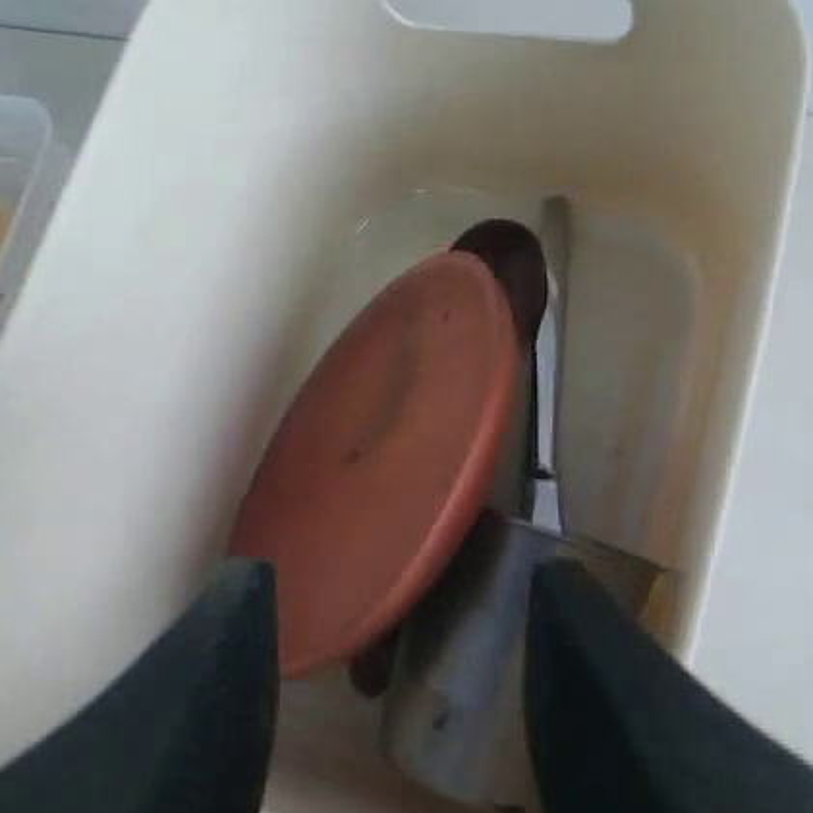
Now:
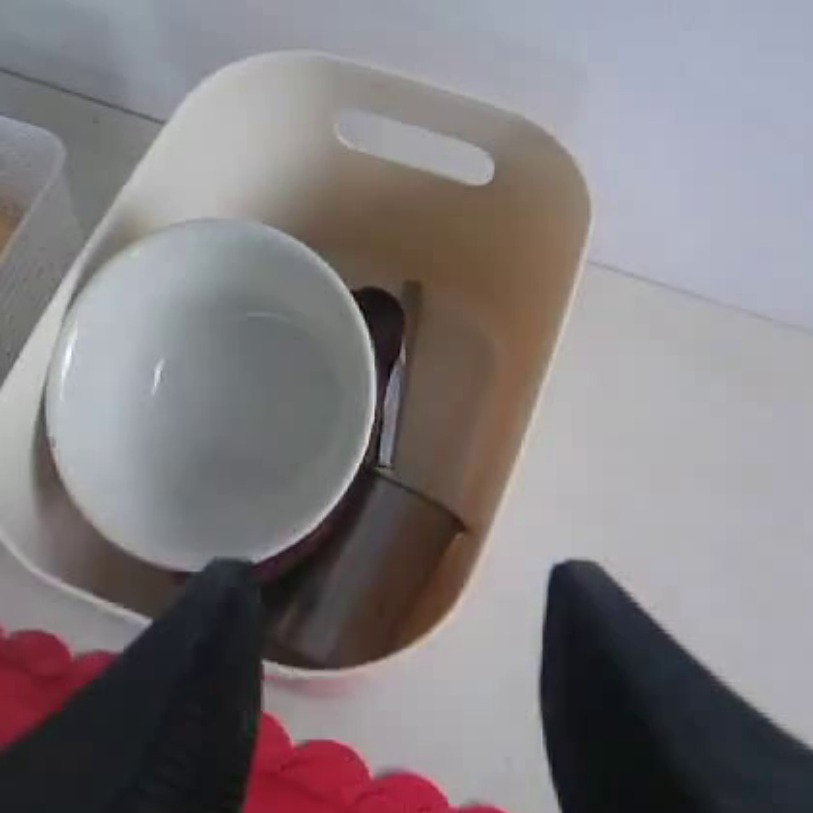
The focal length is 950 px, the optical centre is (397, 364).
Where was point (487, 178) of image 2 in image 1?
[626, 26]
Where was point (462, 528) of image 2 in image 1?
[661, 570]
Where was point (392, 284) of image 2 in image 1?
[524, 209]
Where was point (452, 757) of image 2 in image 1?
out of view
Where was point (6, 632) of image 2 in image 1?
hidden
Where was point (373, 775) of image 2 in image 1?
out of view
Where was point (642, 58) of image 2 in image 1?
out of view
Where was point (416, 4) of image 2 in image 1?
out of view
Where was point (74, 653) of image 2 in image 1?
hidden
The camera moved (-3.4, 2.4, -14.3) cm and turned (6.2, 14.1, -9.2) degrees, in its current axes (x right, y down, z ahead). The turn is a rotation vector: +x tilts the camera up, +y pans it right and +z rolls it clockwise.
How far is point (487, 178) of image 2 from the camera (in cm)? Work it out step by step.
Same point in image 1: (626, 26)
Lens distortion: small
Without the rotation = (626, 26) rotated by (-6.2, -14.1, 9.2) degrees = (425, 167)
Shift in x = 425 - 487 = -62 px
Pixels from centre = 425 - 397 = 28 px
Depth = (focal length * move right - pixels from centre * move ahead) / shift = (950 * (-3.4) - 28 * (-14.3)) / (-62) = (-3230 - (-400.4)) / (-62) = -2829.6 / (-62) = 45.6 cm
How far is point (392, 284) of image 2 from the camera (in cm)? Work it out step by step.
Same point in image 1: (524, 209)
Lens distortion: small
Without the rotation = (524, 209) rotated by (-6.2, -14.1, 9.2) degrees = (304, 317)
Shift in x = 304 - 392 = -88 px
Pixels from centre = 304 - 397 = -93 px
Depth = (focal length * move right - pixels from centre * move ahead) / shift = (950 * (-3.4) - (-93) * (-14.3)) / (-88) = (-3230 - 1329.9) / (-88) = -4559.9 / (-88) = 51.8 cm
